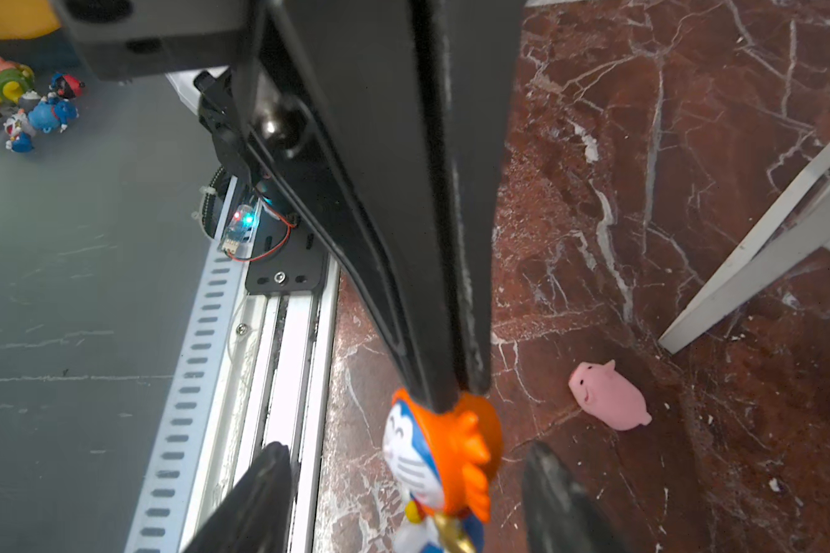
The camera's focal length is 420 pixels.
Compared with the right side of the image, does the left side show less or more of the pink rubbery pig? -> Less
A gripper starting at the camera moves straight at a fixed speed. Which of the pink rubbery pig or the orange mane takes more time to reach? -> The pink rubbery pig
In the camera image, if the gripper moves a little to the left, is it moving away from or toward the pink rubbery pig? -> Away from
